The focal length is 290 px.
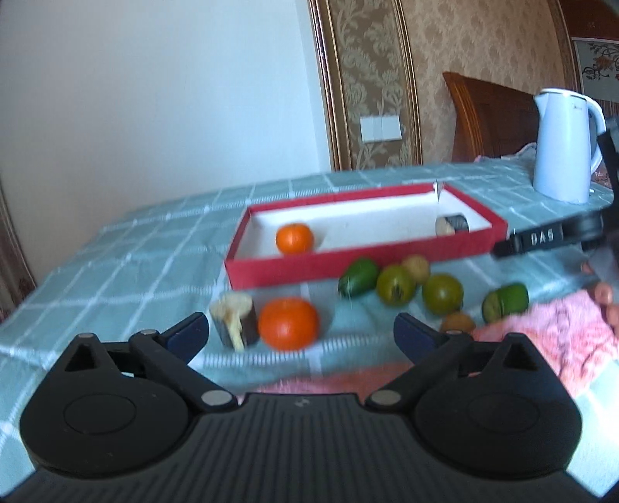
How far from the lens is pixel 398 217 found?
15.63 inches

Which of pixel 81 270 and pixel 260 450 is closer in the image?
pixel 260 450

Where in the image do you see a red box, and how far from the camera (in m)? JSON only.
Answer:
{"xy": [348, 267], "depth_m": 0.250}

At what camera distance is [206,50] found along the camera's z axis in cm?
74.3

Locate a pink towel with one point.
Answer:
(541, 341)

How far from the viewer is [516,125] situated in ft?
3.729

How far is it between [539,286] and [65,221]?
1.205 metres

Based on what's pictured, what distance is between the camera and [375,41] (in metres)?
0.820

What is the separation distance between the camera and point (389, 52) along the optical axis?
853 mm

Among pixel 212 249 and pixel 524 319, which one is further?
pixel 212 249

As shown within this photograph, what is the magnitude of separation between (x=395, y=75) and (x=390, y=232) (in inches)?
33.15

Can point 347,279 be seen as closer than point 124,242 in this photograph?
Yes

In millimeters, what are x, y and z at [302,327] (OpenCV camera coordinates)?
(1, 55, 187)

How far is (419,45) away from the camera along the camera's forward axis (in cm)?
92.7

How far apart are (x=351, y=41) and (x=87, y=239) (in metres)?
1.147

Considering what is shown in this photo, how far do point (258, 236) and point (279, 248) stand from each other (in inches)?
3.65

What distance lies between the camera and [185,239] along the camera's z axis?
43.4 centimetres

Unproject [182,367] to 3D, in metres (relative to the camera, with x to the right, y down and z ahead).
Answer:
(-0.034, 0.035, 0.073)

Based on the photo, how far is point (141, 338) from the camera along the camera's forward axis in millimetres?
85
